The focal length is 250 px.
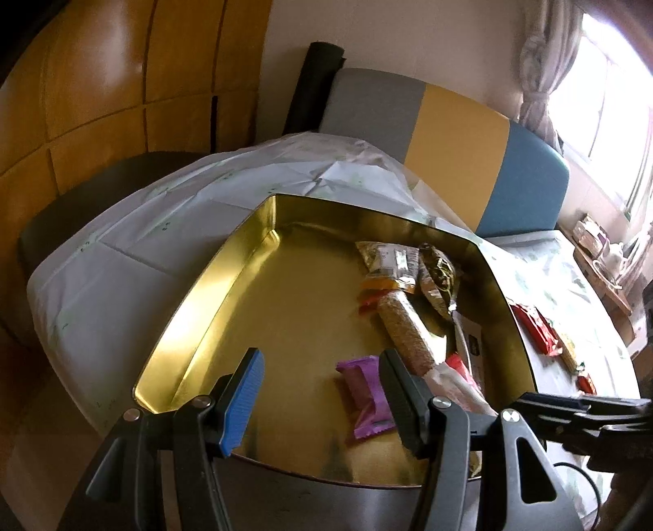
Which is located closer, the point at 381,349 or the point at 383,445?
the point at 383,445

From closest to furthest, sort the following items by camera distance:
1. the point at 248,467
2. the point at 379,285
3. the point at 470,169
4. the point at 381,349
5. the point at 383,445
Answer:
1. the point at 248,467
2. the point at 383,445
3. the point at 381,349
4. the point at 379,285
5. the point at 470,169

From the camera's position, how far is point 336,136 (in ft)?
2.86

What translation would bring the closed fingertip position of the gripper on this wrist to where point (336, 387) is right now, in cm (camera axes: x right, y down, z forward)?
(1.3, 4.4, 5.0)

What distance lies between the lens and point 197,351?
18.1cm

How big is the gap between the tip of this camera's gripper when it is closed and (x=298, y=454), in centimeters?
8.0

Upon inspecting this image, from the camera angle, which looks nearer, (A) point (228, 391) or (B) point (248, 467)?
(A) point (228, 391)

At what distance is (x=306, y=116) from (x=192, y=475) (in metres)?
1.19

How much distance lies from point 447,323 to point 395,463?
0.16 metres

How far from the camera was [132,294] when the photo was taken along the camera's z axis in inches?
8.27

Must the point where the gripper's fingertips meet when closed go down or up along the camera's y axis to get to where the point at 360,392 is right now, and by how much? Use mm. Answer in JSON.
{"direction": "down", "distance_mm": 38}

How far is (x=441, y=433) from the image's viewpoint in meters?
0.06

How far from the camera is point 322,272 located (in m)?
0.27

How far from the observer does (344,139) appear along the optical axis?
0.83 metres

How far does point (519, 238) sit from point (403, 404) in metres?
1.06

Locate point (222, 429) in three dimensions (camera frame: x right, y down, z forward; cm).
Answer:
(-3.0, 4.5, 6.4)

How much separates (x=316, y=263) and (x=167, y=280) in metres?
0.17

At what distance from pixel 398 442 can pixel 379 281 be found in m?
0.15

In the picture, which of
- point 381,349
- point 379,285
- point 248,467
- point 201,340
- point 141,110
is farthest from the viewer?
point 141,110

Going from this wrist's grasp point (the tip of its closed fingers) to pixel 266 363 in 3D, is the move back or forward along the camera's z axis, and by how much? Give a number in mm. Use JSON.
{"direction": "forward", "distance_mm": 58}

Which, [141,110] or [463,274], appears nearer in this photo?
[463,274]

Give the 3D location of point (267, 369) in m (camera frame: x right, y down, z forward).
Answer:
(-0.041, 0.065, 0.184)

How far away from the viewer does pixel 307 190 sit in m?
0.42

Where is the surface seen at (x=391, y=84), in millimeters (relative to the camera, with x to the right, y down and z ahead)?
(278, -791, 726)

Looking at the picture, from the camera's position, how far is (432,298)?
9.29 inches

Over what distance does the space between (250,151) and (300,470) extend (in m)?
0.68

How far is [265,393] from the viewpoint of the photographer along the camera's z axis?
169 mm
